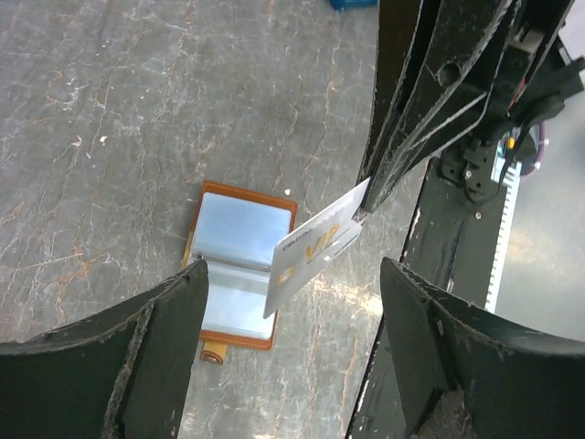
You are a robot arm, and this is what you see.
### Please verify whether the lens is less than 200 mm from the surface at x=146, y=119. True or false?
False

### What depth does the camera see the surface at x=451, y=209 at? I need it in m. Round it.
0.45

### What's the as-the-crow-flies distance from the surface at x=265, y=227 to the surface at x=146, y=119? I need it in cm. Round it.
18

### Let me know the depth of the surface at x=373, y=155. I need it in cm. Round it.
17

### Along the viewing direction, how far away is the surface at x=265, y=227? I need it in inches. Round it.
15

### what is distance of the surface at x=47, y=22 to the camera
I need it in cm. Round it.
40

